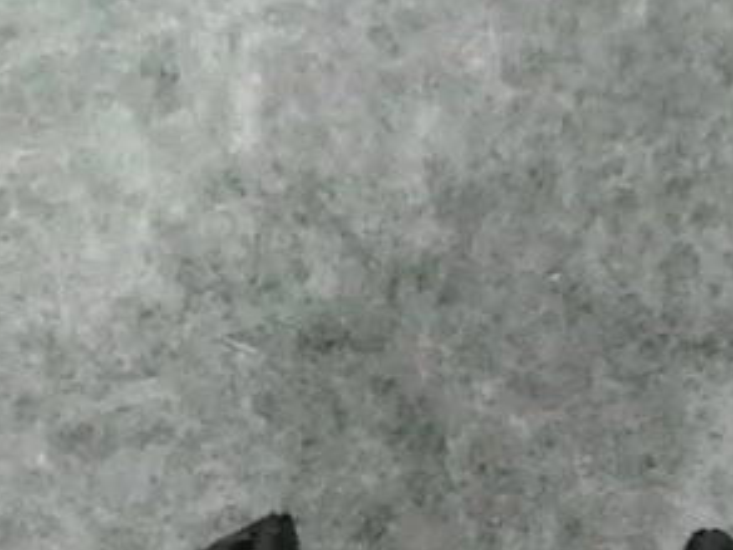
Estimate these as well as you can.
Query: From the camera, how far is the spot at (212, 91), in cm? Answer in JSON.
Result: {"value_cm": 14.3}
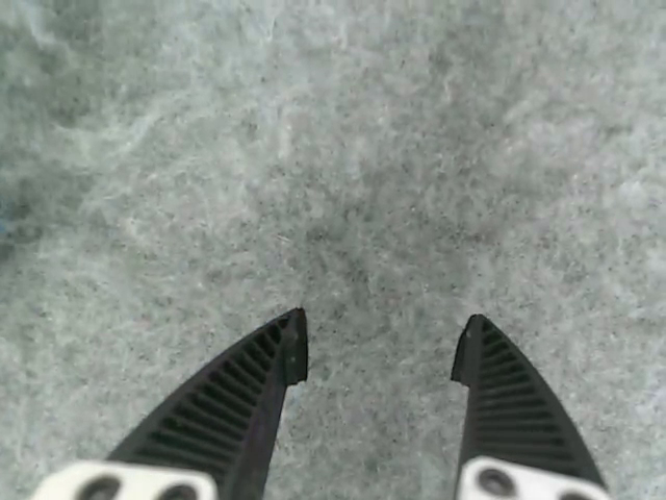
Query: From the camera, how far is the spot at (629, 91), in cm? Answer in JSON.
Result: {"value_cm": 14.8}
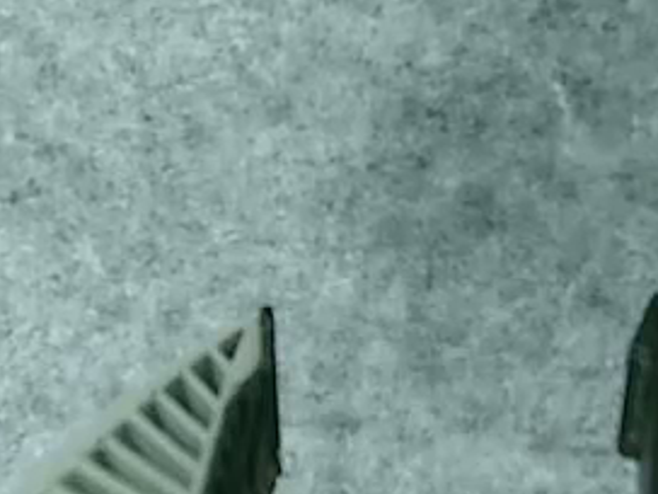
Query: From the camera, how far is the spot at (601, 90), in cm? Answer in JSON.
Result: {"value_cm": 14.0}
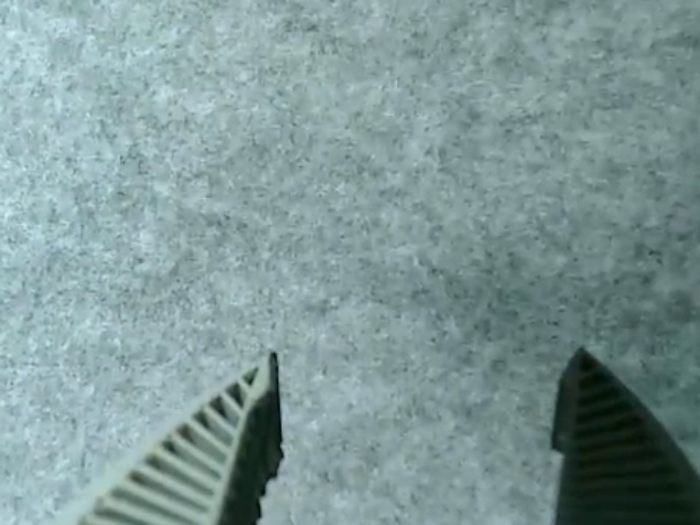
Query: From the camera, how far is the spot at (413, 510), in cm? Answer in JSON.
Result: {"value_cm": 17.2}
